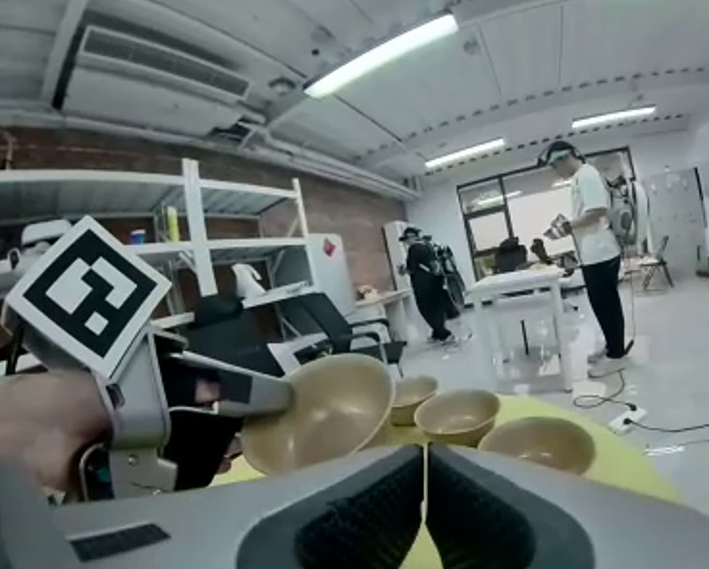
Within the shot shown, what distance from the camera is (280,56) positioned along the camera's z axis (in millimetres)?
2158

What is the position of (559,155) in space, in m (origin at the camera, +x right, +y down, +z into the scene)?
(1.312, -0.898, 1.555)

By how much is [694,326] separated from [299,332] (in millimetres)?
3726

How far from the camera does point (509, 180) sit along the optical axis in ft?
14.36

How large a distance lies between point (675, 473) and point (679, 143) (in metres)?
5.49

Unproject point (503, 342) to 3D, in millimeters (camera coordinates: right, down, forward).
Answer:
(1315, 521, 2350)

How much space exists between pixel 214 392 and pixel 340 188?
14.475ft

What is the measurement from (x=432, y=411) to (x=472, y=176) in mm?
5209

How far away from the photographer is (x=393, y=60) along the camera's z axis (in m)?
2.36

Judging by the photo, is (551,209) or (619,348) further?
(551,209)

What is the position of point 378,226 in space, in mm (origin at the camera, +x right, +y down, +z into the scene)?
(396, -1002, 5056)

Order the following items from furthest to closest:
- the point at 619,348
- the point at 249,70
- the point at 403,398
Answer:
the point at 249,70, the point at 619,348, the point at 403,398

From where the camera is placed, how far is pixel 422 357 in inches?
122.83

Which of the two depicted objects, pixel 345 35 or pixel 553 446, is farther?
pixel 345 35

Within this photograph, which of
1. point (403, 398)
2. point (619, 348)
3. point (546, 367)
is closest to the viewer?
point (403, 398)

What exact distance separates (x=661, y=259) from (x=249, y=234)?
546.1 centimetres

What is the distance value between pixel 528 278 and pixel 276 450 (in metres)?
1.77

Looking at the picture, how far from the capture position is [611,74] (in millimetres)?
2229

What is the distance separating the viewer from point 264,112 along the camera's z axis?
2.82m

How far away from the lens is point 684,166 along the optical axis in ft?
8.80

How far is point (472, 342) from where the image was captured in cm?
316.6

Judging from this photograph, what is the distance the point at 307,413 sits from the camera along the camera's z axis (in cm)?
23.6

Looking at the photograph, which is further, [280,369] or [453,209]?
[453,209]
